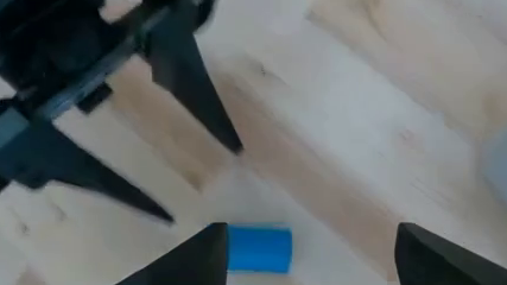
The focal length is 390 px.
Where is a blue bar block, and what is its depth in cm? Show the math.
Location: (258, 244)
Endpoints: (258, 271), (260, 227)
Span in pixels = √((260 - 258)² + (271 - 227)²) = 44 px
Real span ≈ 2.9 cm
Depth = focal length · real span / span in pixels = 390 · 2.9 / 44 = 25.7 cm
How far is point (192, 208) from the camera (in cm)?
29.3
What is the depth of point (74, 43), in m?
0.181
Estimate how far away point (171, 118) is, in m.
0.304
